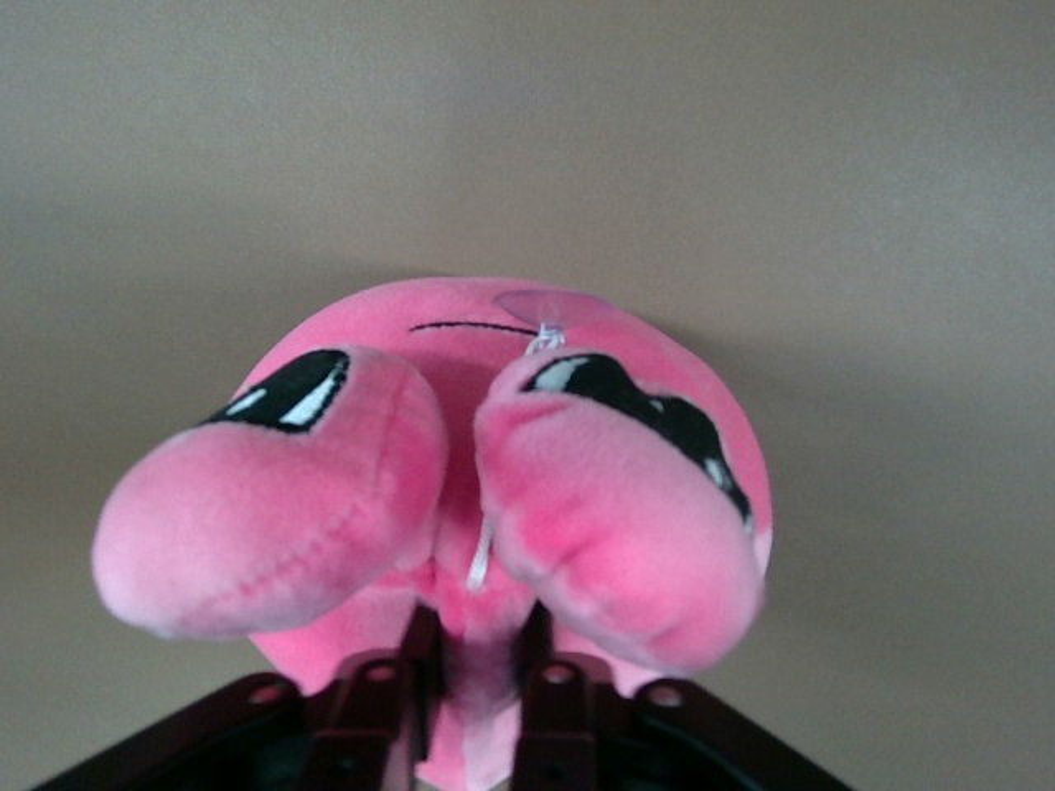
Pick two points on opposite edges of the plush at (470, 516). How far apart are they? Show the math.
Physical size: about 10.4 cm
Endpoints: (236, 392), (726, 653)
Size in pixels = sqrt((726 - 236)^2 + (653 - 392)^2) = 555 px
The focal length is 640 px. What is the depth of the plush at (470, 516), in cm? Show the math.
Depth = focal length * physical size / size in pixels = 640 * 10.4 / 555 = 12.0 cm
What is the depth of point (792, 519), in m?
0.275
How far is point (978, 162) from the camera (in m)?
0.234
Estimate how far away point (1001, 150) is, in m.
0.232
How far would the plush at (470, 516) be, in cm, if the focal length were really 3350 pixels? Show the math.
Depth = focal length * physical size / size in pixels = 3350 * 10.4 / 555 = 62.8 cm
